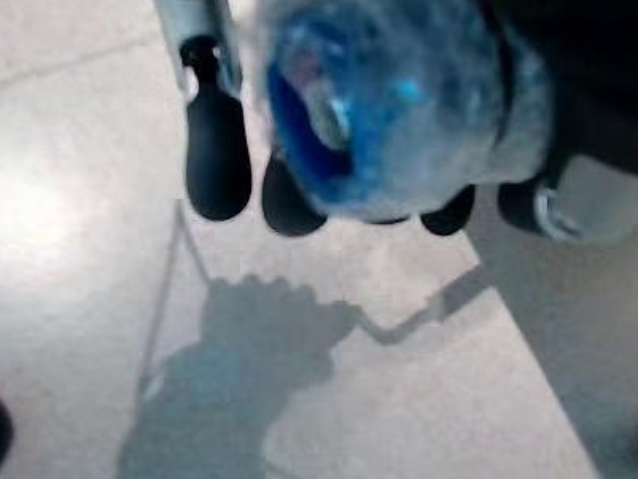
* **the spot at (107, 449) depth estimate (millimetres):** 338
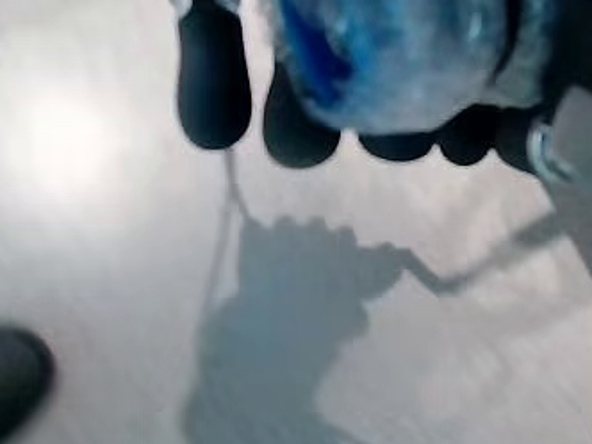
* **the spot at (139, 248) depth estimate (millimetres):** 383
